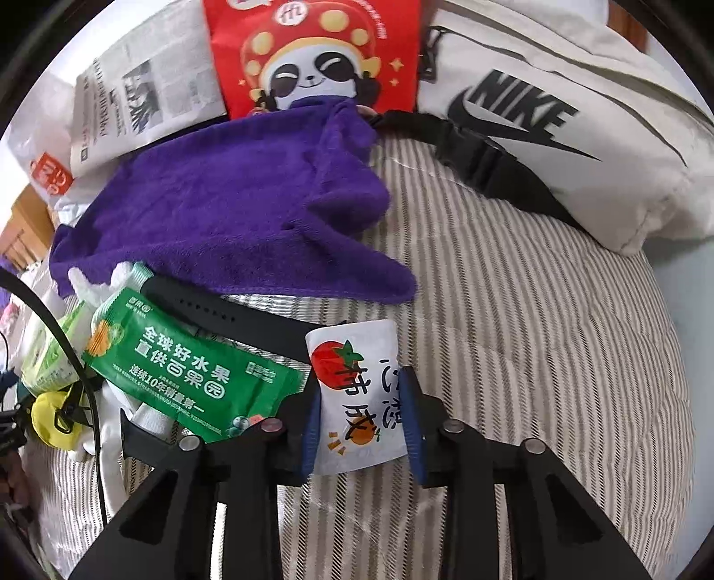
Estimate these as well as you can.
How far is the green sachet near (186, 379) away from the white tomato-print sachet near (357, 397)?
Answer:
87 mm
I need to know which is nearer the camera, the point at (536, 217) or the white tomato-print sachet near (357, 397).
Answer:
the white tomato-print sachet near (357, 397)
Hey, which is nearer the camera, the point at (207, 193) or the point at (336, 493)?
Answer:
the point at (336, 493)
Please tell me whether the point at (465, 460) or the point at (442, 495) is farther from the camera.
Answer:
the point at (442, 495)
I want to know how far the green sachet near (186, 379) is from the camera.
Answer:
114 mm
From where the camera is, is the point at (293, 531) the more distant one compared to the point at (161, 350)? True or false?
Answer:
false
